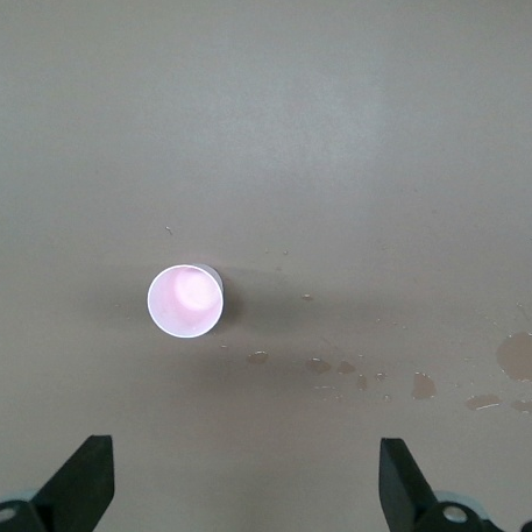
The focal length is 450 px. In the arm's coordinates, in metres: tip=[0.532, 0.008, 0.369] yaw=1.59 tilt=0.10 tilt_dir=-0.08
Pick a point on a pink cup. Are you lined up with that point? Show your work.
Pink cup: at (184, 296)
Going straight down, the gripper lands at: (271, 269)
Gap right in the picture ≈ -0.103 m
Gap up in the picture ≈ -0.028 m
Picture right, in the arm's axes = (cos(yaw), sin(yaw)) = (cos(1.59), sin(1.59)) = (-0.019, 1.000)
Picture up, in the arm's axes = (-sin(yaw), cos(yaw)) = (-1.000, -0.019)
Move = gap right × picture right + gap up × picture up = -0.103 × (-0.019, 1.000) + (-0.028) × (-1.000, -0.019) = (0.030, -0.102) m
Target = tip + move = (0.532, 0.008) + (0.030, -0.102) = (0.562, -0.094) m
Length of the move = √(0.030² + (-0.102)²) = 0.106 m
Lined up (within 0.02 m)? 0.106 ≥ 0.02, so no
